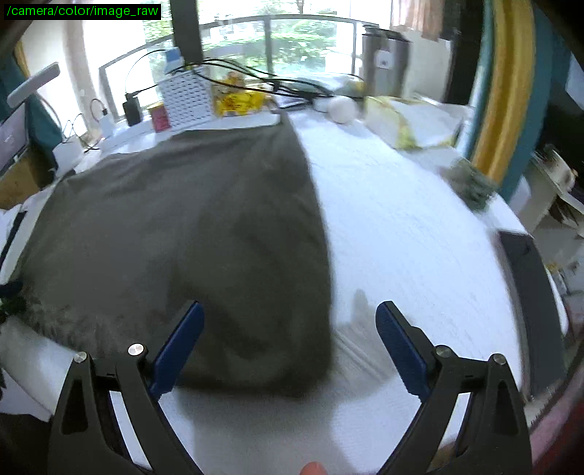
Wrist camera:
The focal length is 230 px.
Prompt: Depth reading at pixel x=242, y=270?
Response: 14.9 cm

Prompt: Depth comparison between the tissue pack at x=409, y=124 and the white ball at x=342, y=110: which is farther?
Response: The white ball

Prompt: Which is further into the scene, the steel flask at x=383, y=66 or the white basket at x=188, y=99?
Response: The white basket

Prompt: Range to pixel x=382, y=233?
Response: 16.7 cm

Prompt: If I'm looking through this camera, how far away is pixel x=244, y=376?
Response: 10.5 cm

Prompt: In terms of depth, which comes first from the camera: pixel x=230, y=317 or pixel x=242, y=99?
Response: Pixel x=230, y=317

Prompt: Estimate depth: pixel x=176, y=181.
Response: 22.2 cm

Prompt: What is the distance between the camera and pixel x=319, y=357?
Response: 11.3 cm

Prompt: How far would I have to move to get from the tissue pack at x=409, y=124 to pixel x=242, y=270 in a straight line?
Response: 25.3 cm

